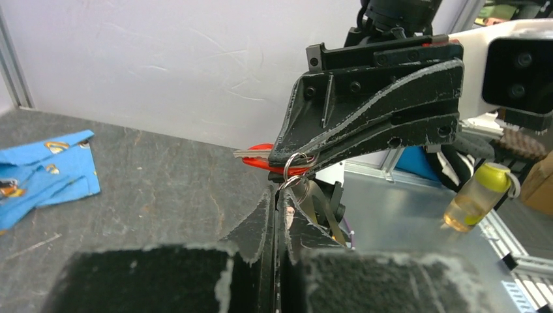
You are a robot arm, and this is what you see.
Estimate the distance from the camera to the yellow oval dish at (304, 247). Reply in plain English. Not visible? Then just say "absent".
absent
Locate a key with one point. Not visible? Then just say "absent".
(261, 156)
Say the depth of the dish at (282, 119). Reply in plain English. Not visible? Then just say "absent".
absent
what is distance of the spot at pixel (206, 27) to the camera
Reply in plain English.
Looking through the camera, the spot at pixel (206, 27) is about 63.5 cm away.
